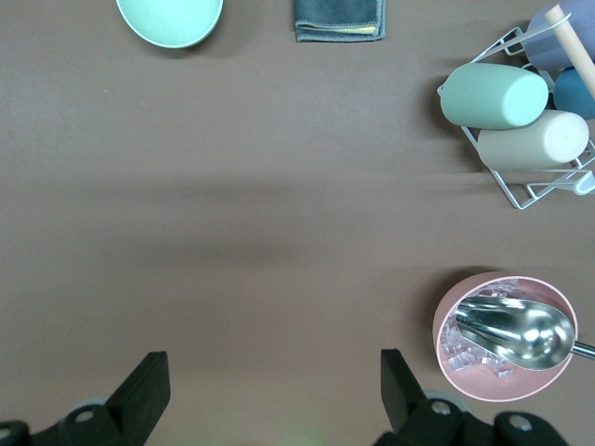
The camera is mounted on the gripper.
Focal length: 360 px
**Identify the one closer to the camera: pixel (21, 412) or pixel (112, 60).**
Pixel (112, 60), by the look of it.

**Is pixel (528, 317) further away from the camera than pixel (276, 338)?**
No.

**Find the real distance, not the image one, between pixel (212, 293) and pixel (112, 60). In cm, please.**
My estimate is 37.7cm.

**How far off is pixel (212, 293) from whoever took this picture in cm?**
Depth: 58.9cm.

